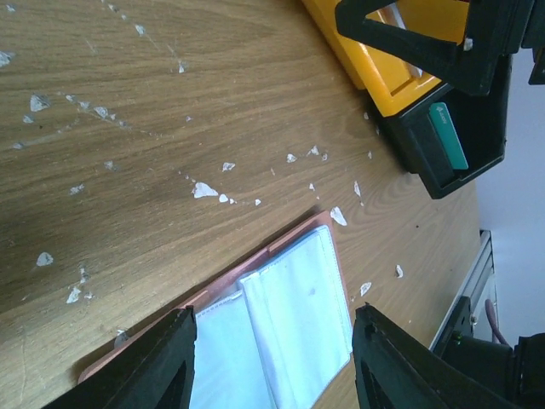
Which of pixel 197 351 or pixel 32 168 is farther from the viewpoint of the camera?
pixel 197 351

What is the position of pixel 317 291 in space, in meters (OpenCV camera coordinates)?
(0.028, 0.050, 0.201)

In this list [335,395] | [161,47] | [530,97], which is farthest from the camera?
[530,97]

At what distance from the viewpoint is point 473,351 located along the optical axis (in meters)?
0.382

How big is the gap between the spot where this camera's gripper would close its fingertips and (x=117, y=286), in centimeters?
6.6

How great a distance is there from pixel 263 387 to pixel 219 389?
3.0 centimetres

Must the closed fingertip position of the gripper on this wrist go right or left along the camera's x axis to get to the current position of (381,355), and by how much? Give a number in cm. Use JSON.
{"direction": "right", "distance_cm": 2.4}

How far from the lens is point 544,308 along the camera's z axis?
605 millimetres

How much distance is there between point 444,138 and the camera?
26.8 centimetres

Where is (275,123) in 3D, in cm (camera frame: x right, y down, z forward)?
(0.2, -4.8, 19.1)

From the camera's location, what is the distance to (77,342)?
0.378 feet

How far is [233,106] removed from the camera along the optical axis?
6.62 inches

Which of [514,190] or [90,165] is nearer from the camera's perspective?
[90,165]

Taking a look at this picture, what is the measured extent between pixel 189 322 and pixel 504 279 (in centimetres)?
72.6

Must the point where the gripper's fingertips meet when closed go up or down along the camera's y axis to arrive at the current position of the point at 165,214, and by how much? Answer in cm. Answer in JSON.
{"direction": "up", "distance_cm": 3.2}

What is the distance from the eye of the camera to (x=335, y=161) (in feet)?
0.775

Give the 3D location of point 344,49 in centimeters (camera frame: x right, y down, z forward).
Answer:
(4.5, -9.7, 20.4)

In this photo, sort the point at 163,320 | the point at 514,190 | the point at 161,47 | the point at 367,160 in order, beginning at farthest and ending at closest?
the point at 514,190, the point at 367,160, the point at 161,47, the point at 163,320

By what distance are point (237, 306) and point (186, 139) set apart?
0.078m

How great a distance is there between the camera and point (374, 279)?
0.917 feet

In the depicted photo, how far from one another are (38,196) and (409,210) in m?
0.315

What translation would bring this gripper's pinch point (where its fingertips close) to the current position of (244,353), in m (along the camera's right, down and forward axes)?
(-0.013, 0.036, 0.065)

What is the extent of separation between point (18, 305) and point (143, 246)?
4.4cm

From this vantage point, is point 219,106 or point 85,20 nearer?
point 85,20

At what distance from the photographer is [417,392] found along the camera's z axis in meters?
0.058

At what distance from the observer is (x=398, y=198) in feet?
1.042

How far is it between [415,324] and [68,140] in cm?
35.5
